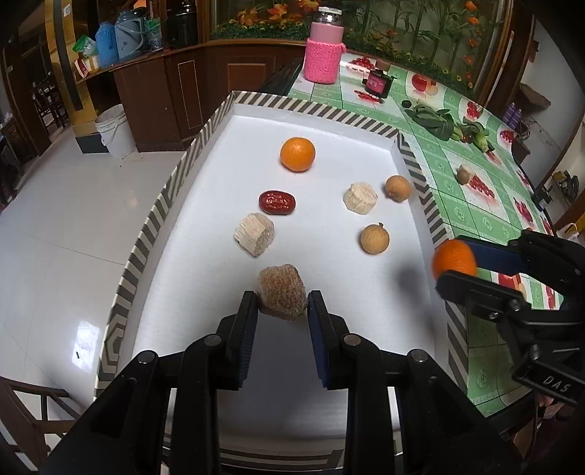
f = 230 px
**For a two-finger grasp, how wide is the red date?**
19 millimeters

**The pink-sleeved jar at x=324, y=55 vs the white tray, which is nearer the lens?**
The white tray

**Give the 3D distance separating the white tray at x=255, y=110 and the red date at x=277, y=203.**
159 millimeters

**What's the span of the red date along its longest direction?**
30 millimeters

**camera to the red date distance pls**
174 millimeters

